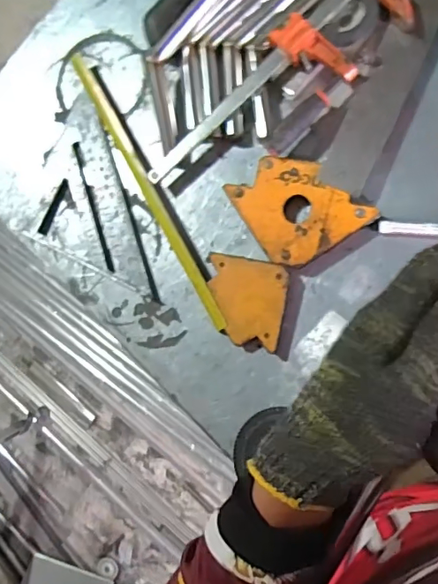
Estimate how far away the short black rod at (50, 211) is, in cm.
57.1
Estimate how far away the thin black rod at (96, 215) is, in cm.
55.7
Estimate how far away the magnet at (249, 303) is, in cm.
49.9
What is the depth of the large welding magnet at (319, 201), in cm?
49.5
